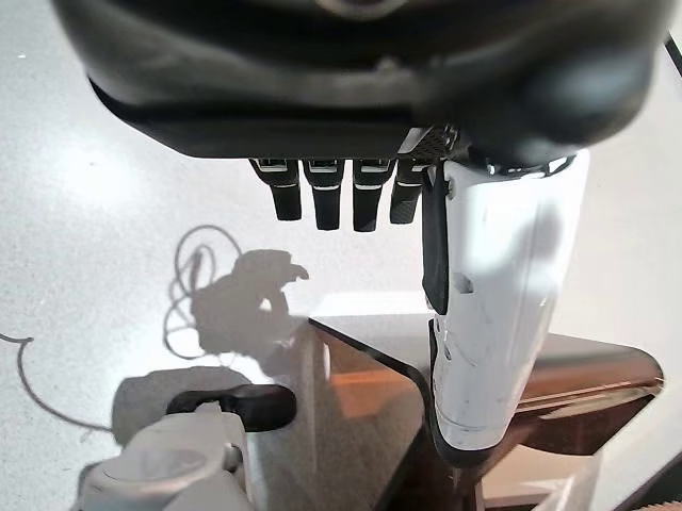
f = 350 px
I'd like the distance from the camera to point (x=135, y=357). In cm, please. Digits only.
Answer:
48.8
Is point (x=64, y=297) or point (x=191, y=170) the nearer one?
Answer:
point (x=64, y=297)
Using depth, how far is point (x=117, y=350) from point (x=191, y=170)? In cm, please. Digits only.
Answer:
29.7
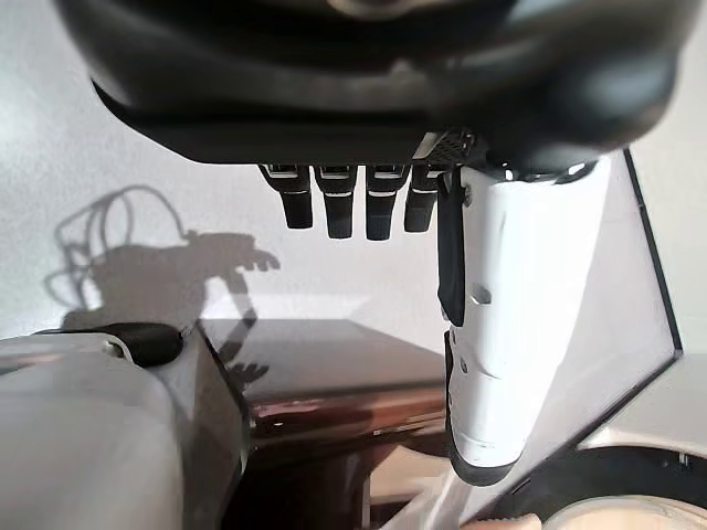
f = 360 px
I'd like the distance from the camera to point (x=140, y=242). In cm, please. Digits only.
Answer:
52.9
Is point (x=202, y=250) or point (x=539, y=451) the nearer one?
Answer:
point (x=202, y=250)
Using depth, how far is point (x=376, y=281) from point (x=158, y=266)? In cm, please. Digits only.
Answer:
39.6
